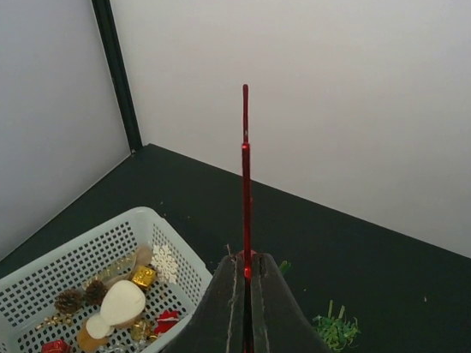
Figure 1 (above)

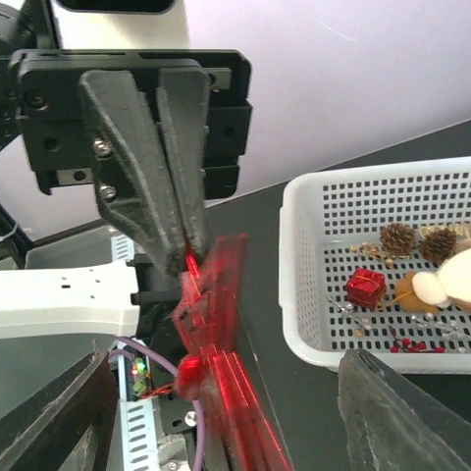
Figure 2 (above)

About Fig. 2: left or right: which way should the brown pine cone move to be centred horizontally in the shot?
Left
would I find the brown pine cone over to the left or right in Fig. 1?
Left
